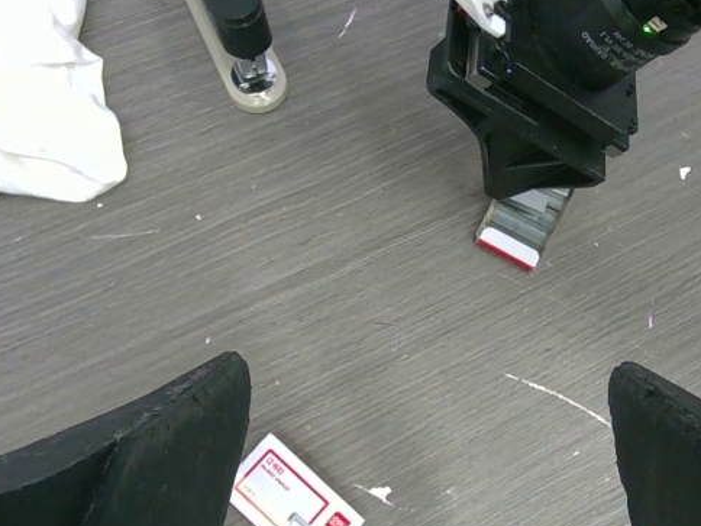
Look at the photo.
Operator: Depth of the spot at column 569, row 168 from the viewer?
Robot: Approx. 30.5 cm
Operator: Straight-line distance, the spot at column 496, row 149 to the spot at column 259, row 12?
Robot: Approx. 14.3 cm
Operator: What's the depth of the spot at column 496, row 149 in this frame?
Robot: Approx. 30.8 cm
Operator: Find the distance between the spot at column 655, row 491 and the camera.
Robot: Approx. 10.7 cm
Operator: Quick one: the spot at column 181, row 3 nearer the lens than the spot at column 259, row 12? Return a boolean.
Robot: False
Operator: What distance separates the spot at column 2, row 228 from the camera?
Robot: Approx. 37.7 cm
